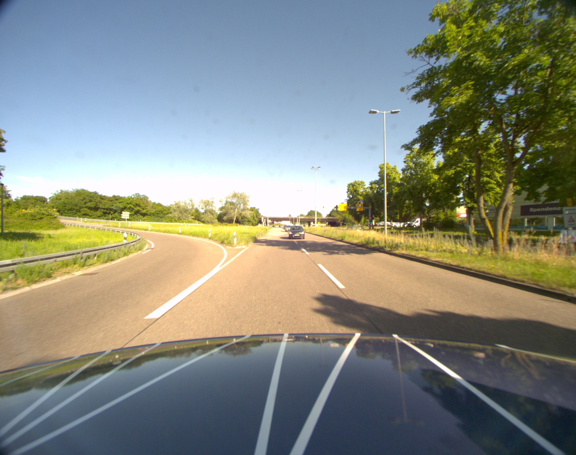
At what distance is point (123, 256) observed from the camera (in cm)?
1185

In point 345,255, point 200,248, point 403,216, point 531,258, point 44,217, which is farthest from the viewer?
point 403,216

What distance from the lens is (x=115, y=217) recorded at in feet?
231

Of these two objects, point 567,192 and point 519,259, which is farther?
point 567,192

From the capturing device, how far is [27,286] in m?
6.02

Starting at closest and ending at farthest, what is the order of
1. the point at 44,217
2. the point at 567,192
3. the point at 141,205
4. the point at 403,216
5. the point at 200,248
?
the point at 200,248, the point at 567,192, the point at 44,217, the point at 403,216, the point at 141,205

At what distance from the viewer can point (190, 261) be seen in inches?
414

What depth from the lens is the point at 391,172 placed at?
4742 cm

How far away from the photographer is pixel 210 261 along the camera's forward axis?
1026 cm

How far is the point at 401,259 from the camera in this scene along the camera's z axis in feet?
30.0

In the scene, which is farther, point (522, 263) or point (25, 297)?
point (522, 263)

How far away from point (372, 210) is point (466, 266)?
47301 millimetres

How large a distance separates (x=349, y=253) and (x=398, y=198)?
114 ft

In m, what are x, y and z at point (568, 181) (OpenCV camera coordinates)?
(22.35, -3.65, 17.04)

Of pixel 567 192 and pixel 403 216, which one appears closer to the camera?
pixel 567 192

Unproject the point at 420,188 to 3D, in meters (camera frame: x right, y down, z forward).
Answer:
(24.19, -7.01, 38.66)

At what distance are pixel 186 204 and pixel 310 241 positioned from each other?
2710 inches

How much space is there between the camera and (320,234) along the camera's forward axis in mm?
28739

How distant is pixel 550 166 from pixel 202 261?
29580 mm

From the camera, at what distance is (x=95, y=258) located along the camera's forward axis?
9.51m

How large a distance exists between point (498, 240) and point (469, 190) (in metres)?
28.6

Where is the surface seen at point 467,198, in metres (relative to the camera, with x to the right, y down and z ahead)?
(24.25, -3.86, 28.77)

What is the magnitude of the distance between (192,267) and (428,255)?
981 cm
